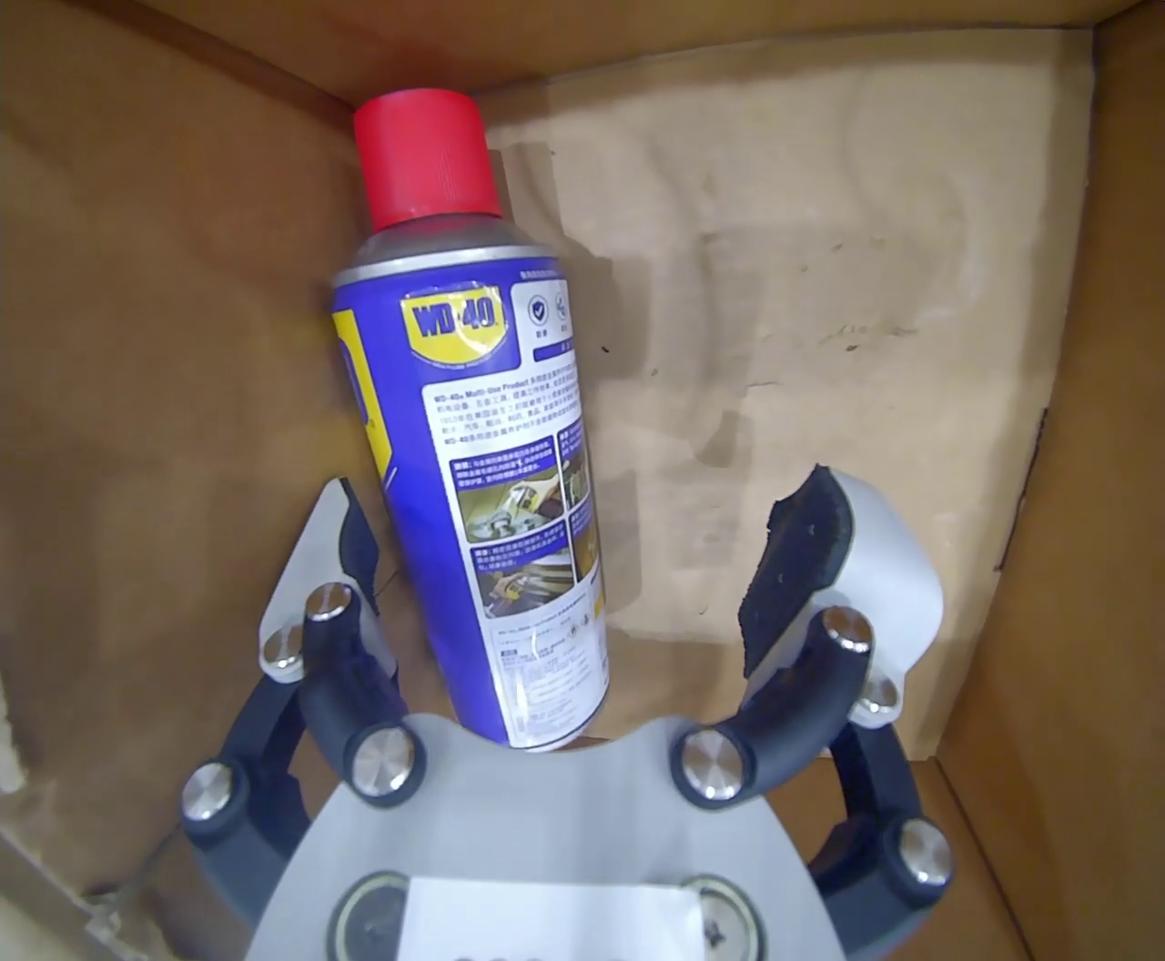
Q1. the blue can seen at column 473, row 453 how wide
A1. 0.058 m

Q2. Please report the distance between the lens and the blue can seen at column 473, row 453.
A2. 0.105 m

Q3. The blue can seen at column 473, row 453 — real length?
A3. 0.189 m

